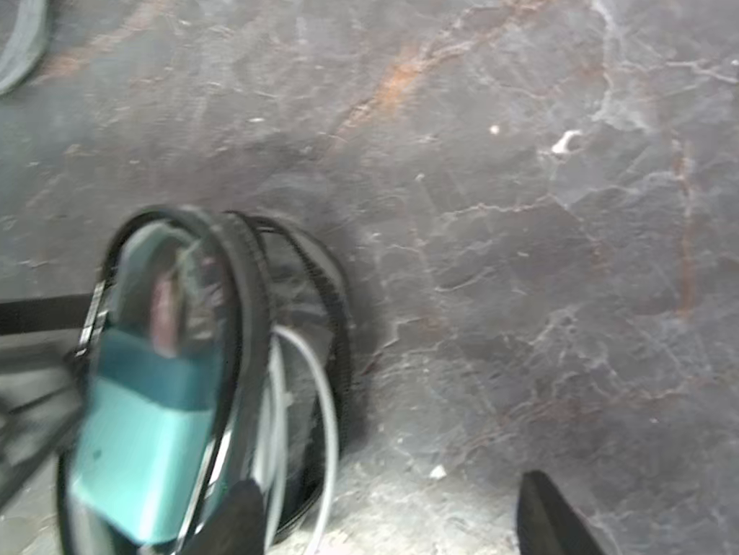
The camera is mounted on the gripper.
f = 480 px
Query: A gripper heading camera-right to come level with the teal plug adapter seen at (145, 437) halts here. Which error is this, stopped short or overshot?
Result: Overshot
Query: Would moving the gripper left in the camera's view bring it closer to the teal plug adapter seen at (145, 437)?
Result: Yes
